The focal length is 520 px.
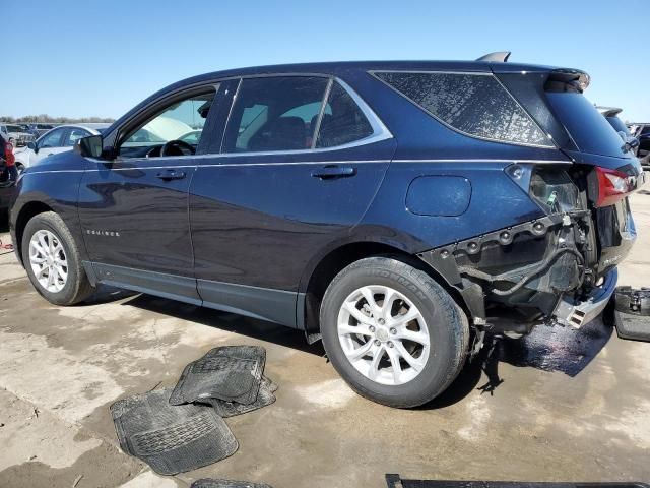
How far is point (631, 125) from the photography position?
21.5 metres

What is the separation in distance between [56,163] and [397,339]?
3.33 metres

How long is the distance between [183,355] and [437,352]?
1.86 metres

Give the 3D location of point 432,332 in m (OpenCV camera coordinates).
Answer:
(0.56, 0.46, 2.72)

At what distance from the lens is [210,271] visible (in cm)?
353

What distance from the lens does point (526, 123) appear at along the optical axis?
8.55 ft

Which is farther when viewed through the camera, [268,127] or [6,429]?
[268,127]

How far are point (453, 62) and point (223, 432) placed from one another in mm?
2335

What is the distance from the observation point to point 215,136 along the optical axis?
3.50 m

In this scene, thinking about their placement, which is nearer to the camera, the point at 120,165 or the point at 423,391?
the point at 423,391

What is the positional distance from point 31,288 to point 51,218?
129 cm

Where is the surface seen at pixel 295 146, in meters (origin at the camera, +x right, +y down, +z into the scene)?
(-0.18, -0.59, 3.19)

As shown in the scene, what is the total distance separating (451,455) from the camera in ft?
8.35

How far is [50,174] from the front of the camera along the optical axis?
4.44 meters

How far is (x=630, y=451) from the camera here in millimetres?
2572

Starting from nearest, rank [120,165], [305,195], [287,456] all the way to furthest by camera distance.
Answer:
[287,456], [305,195], [120,165]

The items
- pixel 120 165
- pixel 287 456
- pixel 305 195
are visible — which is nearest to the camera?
pixel 287 456

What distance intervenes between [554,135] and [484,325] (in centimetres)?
102

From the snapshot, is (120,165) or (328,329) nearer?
(328,329)

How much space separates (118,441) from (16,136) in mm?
27655

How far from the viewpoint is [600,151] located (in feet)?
8.70

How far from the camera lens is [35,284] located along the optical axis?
15.6 ft

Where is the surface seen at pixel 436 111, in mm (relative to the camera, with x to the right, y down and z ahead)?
(594, -708, 2795)
